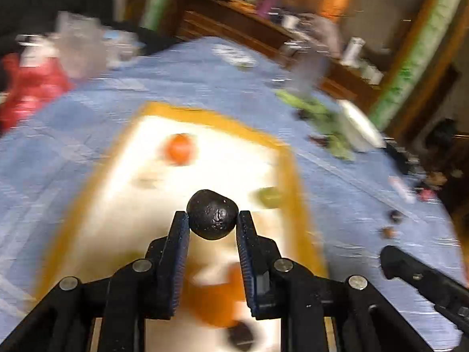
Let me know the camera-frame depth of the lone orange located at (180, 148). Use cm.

Roughly 26 cm.

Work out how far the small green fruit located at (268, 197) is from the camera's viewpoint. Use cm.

Roughly 26 cm.

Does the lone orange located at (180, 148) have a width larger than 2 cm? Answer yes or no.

Yes.

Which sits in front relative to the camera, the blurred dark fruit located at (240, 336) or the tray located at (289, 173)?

The blurred dark fruit.

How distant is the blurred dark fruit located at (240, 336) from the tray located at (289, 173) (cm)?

Roughly 19 cm.

